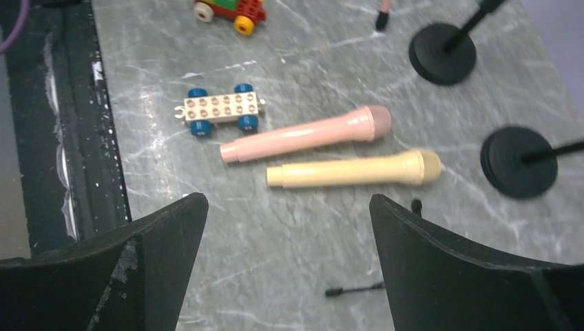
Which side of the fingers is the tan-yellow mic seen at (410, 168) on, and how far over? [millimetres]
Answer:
Right: 154 millimeters.
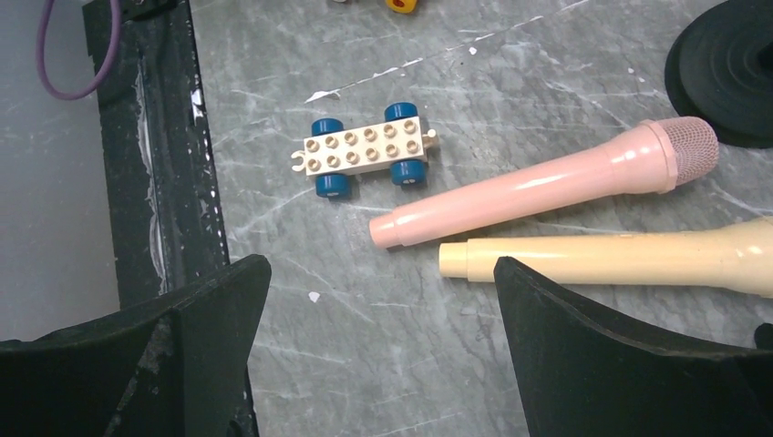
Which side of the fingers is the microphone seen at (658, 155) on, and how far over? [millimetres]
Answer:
Right: 170 millimeters.
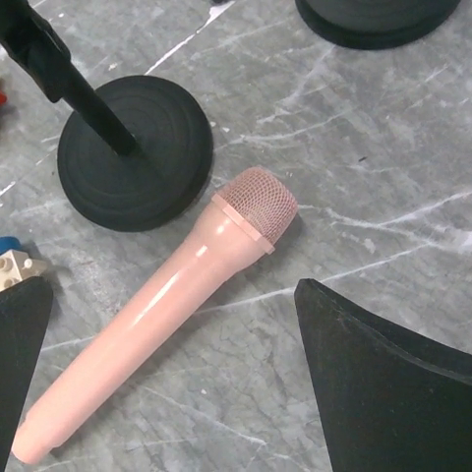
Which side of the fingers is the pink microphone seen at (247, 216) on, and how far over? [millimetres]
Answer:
Right: 39 millimeters.
